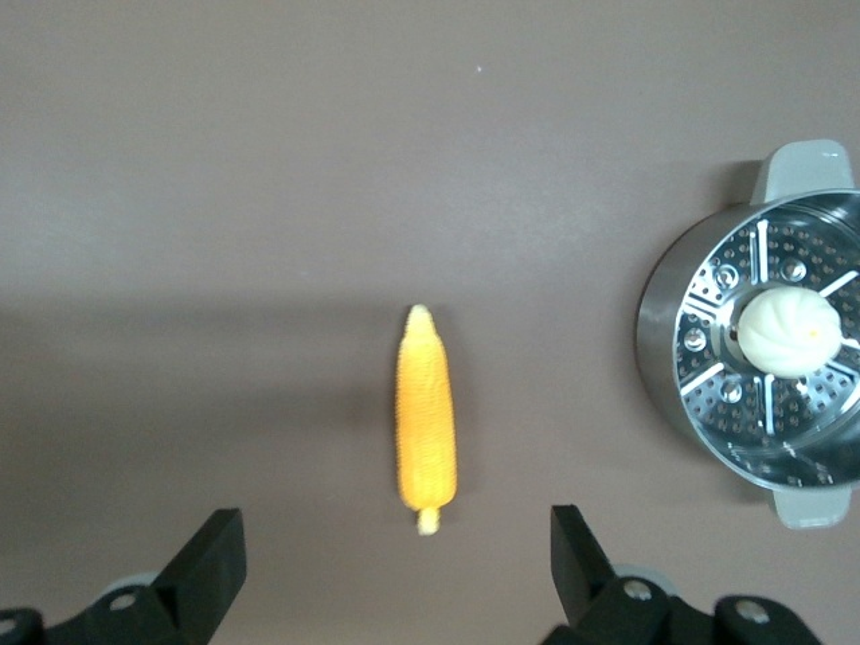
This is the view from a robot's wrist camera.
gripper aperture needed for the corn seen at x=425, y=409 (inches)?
1.9 in
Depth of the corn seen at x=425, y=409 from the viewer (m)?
0.444 m
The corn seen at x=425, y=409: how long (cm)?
20.9 cm
